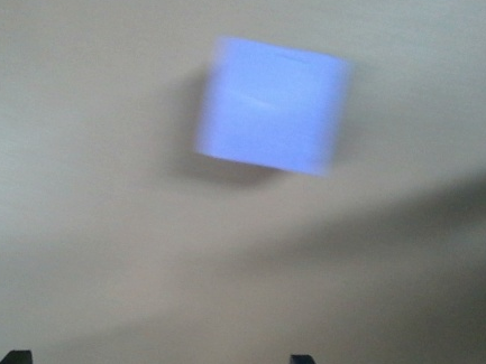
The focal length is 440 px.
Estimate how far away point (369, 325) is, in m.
0.294
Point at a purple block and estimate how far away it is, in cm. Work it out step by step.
Pixel: (273, 98)
Opposite edges: (261, 165), (284, 49)
Apparent size = √((284 - 261)² + (165 - 49)²) = 118 px
Actual size ≈ 5.8 cm
Distance = focal length × actual size / apparent size = 440 × 5.8 / 118 = 21.6 cm
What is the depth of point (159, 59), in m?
0.269
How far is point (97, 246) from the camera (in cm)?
28.9
